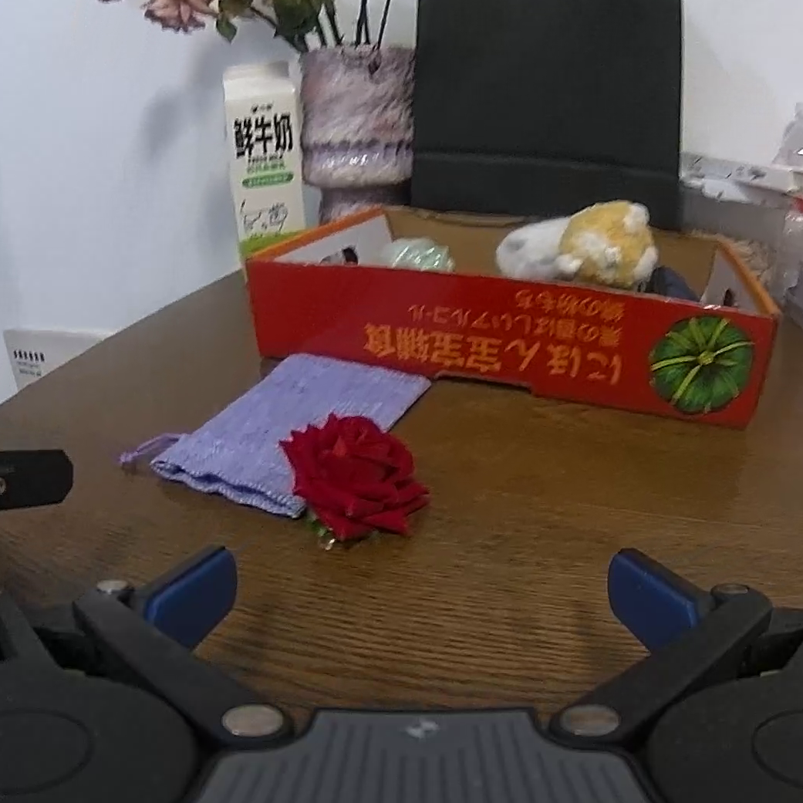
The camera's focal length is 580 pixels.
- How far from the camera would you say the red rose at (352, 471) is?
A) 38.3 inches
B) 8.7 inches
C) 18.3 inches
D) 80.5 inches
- B
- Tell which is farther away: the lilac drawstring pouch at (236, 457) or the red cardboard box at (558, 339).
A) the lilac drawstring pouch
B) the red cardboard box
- B
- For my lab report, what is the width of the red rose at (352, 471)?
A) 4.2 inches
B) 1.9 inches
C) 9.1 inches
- B
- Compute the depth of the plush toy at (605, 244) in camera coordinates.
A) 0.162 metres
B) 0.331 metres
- B
